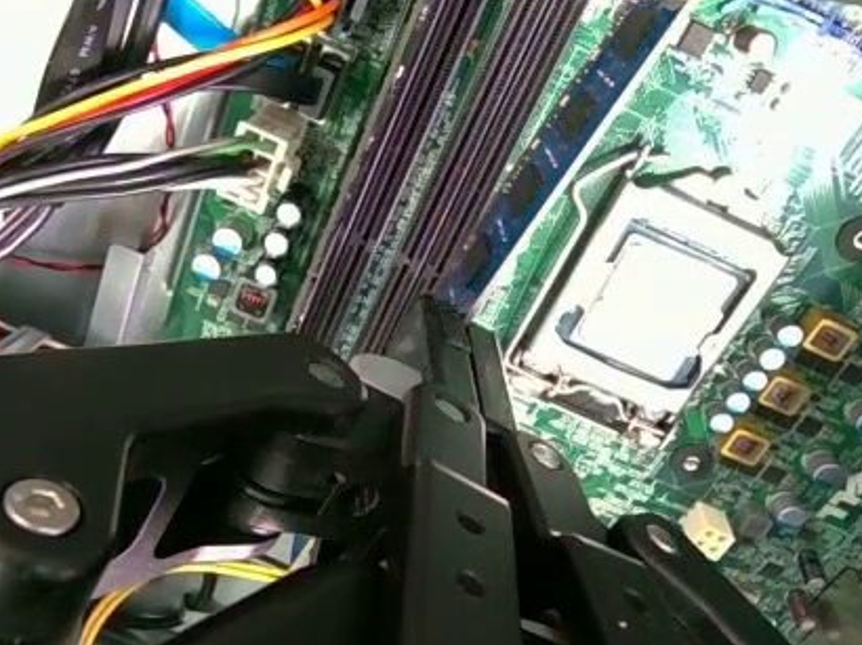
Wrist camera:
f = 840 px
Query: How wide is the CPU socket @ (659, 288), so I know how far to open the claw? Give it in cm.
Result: 4.8
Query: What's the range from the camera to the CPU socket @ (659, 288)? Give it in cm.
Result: 21.0
